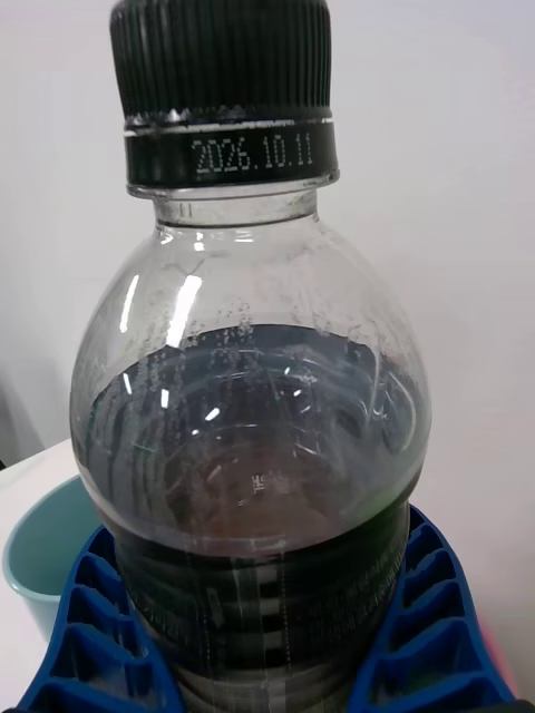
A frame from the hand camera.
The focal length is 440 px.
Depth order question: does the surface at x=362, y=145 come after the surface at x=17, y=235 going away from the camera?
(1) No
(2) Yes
(1) No
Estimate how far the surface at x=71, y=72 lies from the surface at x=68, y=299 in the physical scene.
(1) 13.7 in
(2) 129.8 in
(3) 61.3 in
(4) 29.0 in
(1) 13.7 in
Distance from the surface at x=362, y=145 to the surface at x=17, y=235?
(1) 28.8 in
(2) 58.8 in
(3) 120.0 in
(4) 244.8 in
(1) 28.8 in
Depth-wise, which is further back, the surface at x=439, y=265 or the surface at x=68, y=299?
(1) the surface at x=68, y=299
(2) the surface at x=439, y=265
(1) the surface at x=68, y=299
